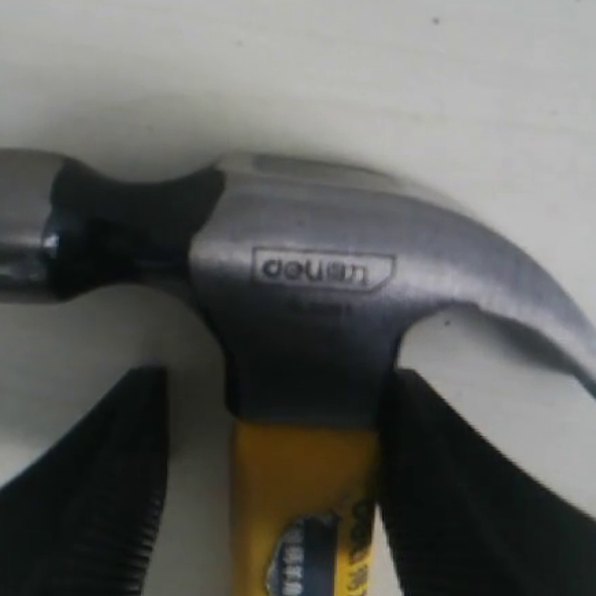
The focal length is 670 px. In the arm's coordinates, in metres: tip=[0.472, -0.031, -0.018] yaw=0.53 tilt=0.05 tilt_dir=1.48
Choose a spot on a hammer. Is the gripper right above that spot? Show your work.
Hammer: at (308, 263)
Going straight down, the gripper lands at: (278, 416)
Gap right in the picture ≈ 0.002 m
Gap up in the picture ≈ 0.036 m
Picture right, in the arm's axes = (cos(yaw), sin(yaw)) = (cos(0.53), sin(0.53)) = (0.863, 0.506)
Picture up, in the arm's axes = (-sin(yaw), cos(yaw)) = (-0.506, 0.863)
Move = gap right × picture right + gap up × picture up = 0.002 × (0.863, 0.506) + 0.036 × (-0.506, 0.863) = (-0.016, 0.032) m
Target = tip + move = (0.472, -0.031) + (-0.016, 0.032) = (0.456, 0.001) m
Length of the move = √((-0.016)² + 0.032²) = 0.036 m
Lined up (within 0.02 m)? 0.036 ≥ 0.02, so no
